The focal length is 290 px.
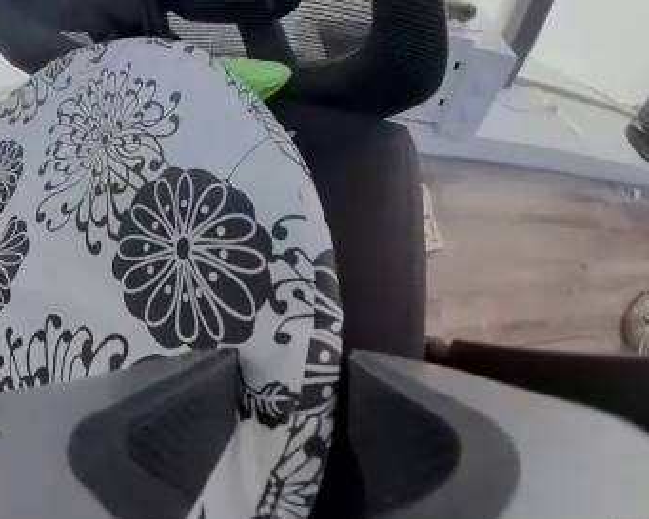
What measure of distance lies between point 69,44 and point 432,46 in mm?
299

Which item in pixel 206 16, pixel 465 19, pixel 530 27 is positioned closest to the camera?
pixel 206 16

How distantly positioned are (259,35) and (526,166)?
3.035ft

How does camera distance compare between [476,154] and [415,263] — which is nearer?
[415,263]

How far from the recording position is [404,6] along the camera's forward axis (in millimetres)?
117

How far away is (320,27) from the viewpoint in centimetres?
13.4

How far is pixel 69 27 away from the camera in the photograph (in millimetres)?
137

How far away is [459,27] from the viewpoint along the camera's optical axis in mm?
440

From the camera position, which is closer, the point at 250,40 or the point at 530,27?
the point at 250,40

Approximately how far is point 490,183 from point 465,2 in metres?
0.473

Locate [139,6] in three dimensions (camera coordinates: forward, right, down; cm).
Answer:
(12.5, -12.4, -17.0)

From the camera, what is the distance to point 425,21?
0.124m

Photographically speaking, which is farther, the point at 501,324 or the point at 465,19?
the point at 501,324

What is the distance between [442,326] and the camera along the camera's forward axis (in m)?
0.620

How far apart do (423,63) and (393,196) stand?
0.282ft

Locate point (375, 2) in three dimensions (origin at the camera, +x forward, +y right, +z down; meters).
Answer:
(0.117, 0.032, -0.135)

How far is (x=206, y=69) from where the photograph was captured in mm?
122

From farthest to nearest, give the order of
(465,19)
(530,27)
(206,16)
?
(530,27)
(465,19)
(206,16)

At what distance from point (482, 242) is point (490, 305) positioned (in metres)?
0.155

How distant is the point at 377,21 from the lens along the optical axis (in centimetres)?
12.7

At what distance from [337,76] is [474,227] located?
0.657m

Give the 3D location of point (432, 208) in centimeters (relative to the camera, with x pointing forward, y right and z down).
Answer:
(70.0, 27.3, -12.3)

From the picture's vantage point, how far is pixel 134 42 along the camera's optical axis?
120 millimetres
